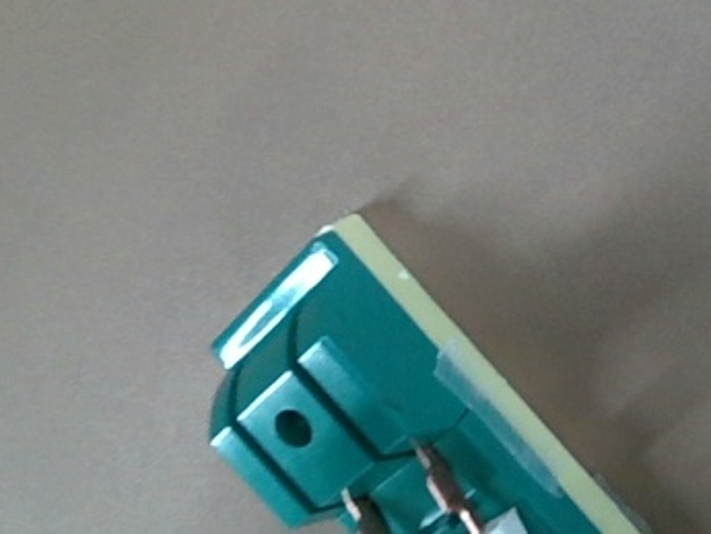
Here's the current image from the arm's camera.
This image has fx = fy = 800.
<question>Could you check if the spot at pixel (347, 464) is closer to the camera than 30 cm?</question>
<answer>Yes.</answer>
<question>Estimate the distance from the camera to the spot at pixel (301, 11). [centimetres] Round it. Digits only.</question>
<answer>19</answer>
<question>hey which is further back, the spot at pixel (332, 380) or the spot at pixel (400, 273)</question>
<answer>spot at pixel (400, 273)</answer>
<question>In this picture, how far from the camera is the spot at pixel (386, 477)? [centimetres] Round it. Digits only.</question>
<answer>17</answer>
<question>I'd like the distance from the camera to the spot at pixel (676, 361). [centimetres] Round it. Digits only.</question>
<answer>18</answer>
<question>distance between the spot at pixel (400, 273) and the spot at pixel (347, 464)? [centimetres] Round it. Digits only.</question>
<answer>5</answer>
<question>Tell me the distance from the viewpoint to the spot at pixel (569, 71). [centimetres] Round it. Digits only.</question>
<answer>17</answer>
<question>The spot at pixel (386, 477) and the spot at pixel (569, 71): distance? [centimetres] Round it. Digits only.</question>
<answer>10</answer>
